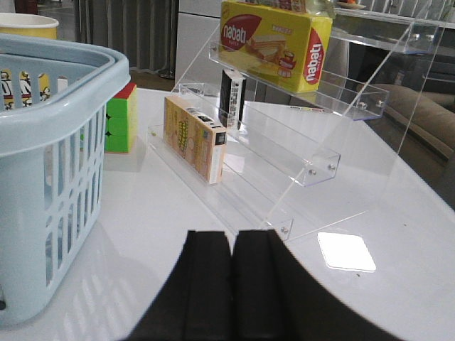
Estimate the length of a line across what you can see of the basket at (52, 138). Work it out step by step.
Real size ≈ 22.6 cm
Edge pixels: (64, 42), (64, 275)
Size in pixels = 275 - 42 = 233 px
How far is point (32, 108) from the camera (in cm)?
19.0
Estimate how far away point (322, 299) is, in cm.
7.8
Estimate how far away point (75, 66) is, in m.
0.36
